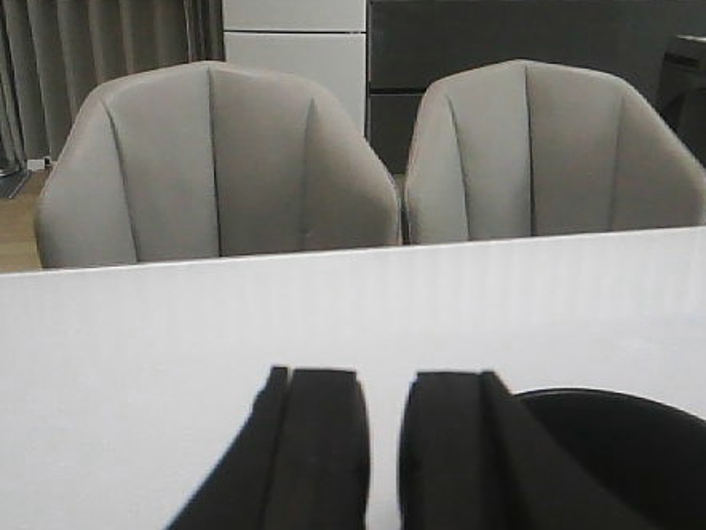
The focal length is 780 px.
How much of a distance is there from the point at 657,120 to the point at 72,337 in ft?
3.004

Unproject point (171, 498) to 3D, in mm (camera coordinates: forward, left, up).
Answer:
(516, 116, -150)

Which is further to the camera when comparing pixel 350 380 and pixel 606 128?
pixel 606 128

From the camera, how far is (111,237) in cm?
105.1

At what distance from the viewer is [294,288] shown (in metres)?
0.813

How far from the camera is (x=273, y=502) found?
0.278 ft

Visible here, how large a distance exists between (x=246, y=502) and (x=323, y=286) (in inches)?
28.91

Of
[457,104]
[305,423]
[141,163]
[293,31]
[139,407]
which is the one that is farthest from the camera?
[293,31]

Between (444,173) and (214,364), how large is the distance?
1.934 feet

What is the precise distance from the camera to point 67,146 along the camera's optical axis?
104.5cm

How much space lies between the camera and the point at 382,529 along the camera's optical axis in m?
0.486

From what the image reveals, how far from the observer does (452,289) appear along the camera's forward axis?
0.810 metres

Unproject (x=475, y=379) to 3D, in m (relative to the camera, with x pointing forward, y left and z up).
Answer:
(0.113, -0.018, -0.017)

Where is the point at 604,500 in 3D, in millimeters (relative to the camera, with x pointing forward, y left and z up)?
(81, -26, -24)

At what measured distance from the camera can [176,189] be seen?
3.660ft

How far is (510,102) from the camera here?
4.025ft

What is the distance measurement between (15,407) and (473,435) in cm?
58.6

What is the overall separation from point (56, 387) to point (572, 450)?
1.332 feet

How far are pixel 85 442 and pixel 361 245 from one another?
59.5 centimetres

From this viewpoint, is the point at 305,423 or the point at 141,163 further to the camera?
the point at 141,163

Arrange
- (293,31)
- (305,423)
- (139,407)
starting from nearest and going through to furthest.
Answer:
(305,423), (139,407), (293,31)

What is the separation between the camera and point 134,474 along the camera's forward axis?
53.8 centimetres

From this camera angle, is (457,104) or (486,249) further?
(457,104)
